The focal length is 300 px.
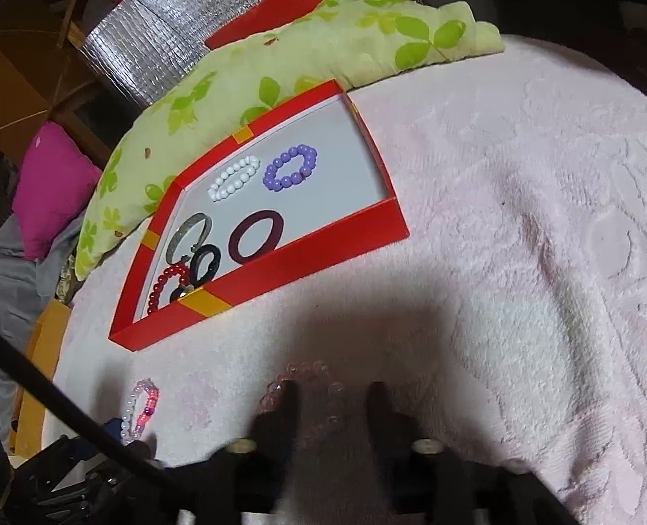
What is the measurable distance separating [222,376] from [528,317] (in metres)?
0.170

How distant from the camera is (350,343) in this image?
5.63 inches

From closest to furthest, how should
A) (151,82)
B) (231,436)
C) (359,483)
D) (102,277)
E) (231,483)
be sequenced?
(231,483) < (359,483) < (231,436) < (102,277) < (151,82)

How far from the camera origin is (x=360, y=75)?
1.089 feet

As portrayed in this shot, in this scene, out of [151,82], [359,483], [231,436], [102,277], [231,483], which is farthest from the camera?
[151,82]

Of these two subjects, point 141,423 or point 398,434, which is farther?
point 141,423

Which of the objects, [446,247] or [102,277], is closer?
[446,247]

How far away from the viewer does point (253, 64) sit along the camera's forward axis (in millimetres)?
338

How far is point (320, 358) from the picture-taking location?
14.5 cm

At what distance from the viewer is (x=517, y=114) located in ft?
0.640

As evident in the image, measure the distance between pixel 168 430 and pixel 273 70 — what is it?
0.404 metres

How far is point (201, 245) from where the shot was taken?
268 millimetres

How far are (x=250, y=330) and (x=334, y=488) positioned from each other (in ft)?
0.348

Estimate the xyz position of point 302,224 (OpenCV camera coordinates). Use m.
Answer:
(-0.015, -0.027, 0.210)

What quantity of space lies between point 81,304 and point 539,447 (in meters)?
0.672

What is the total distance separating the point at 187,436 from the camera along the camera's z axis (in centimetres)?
15.3

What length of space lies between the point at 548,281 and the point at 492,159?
10.3 centimetres

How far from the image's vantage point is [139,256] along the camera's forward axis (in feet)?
0.967

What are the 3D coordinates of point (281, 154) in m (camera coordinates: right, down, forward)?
(-0.040, -0.105, 0.277)

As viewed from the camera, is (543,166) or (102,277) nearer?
(543,166)

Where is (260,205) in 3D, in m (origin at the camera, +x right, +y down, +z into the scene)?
(-0.054, -0.050, 0.254)

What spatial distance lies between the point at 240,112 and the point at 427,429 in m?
0.405

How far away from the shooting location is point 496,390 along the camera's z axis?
9.8 centimetres
